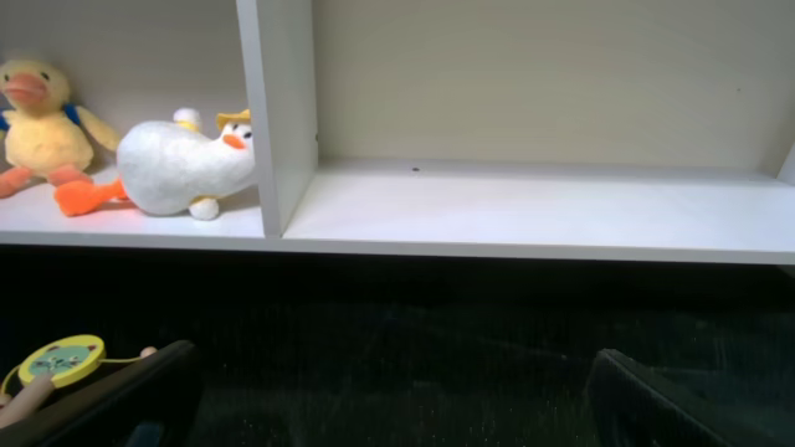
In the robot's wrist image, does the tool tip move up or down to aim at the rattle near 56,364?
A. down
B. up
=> A. down
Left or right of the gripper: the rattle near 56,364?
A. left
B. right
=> A. left
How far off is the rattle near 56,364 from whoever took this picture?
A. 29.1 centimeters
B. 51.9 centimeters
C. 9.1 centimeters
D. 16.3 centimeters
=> A. 29.1 centimeters
